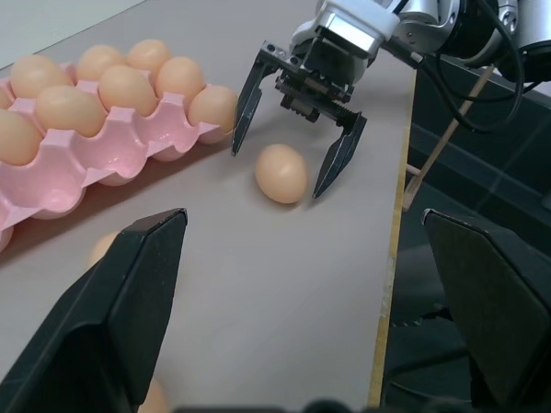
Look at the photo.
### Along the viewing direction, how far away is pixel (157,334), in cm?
Pixel (157,334) sits about 7.9 centimetres away.

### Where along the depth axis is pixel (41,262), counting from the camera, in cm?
It's roughly 20.8 centimetres from the lens.

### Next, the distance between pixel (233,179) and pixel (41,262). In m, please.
0.138 metres

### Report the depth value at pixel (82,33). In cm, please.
About 39.0 centimetres.

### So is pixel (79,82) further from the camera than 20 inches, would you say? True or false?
False.

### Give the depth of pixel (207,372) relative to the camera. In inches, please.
Around 7.2 inches.

